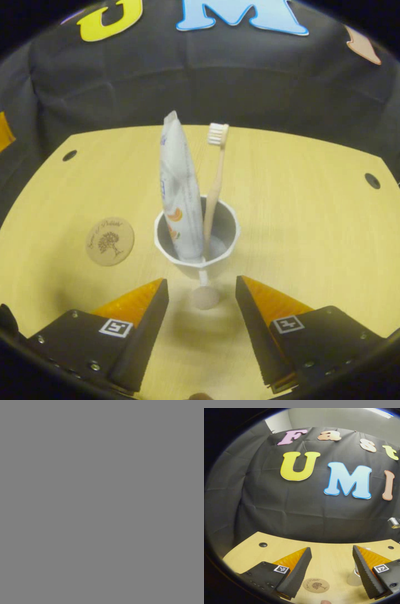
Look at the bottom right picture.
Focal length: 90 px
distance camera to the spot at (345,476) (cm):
64.6
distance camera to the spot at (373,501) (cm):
56.5
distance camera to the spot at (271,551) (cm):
43.5
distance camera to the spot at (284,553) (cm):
43.0
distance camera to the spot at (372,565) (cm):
5.0
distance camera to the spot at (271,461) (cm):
79.1
